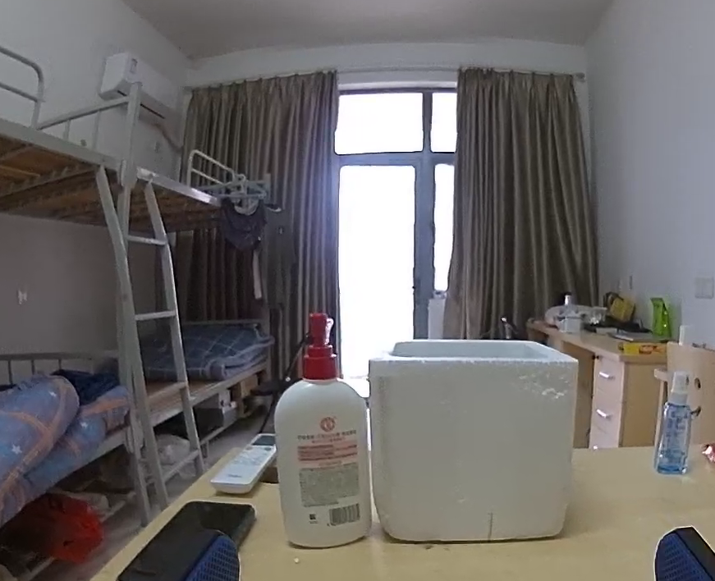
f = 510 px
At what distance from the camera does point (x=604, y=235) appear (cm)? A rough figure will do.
342 cm
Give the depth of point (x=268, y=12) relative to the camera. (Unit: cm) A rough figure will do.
351 cm
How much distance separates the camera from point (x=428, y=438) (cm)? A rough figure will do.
39 cm
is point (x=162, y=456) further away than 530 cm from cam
No
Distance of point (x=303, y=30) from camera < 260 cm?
No
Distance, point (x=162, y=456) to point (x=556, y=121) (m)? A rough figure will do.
3.61 m
